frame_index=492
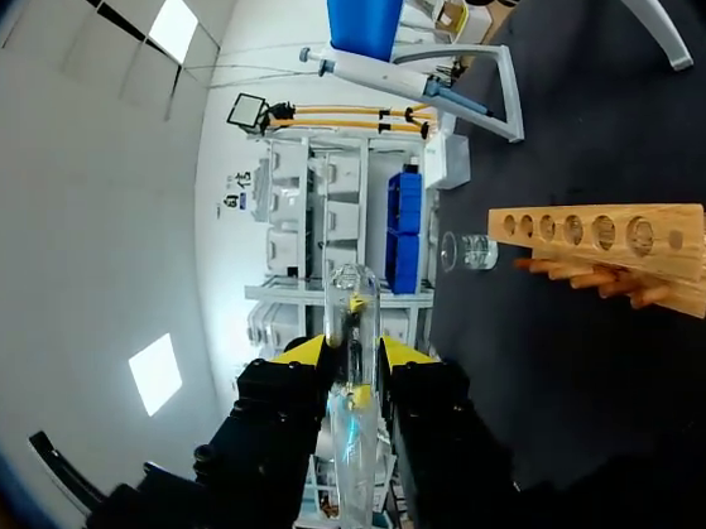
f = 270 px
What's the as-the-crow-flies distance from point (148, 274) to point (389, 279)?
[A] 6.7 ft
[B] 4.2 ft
[A]

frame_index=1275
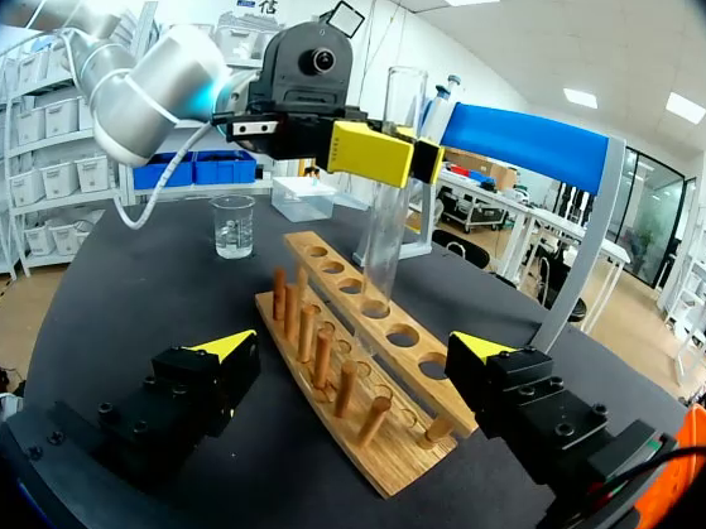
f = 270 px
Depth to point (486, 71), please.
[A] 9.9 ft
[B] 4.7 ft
[A]

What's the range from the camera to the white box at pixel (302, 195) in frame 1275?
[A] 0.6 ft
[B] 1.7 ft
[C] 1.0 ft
[B]

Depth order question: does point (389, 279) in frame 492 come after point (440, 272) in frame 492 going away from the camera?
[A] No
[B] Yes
[B]

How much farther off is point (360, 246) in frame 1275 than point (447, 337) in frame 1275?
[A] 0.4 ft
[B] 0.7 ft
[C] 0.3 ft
[A]

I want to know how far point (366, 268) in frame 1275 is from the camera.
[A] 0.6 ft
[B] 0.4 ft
[A]

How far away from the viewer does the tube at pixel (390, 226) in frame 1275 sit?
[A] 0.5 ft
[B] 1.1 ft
[A]

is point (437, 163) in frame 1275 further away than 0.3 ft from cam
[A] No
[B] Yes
[B]

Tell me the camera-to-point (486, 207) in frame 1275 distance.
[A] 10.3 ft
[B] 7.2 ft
[A]

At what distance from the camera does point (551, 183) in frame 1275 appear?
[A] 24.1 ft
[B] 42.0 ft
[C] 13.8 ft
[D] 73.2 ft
[C]

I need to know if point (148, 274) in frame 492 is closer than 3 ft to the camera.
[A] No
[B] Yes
[A]

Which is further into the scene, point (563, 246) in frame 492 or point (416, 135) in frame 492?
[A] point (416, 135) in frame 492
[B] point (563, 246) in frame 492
[A]

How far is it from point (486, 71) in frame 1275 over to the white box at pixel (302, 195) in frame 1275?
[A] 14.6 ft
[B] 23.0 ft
[A]

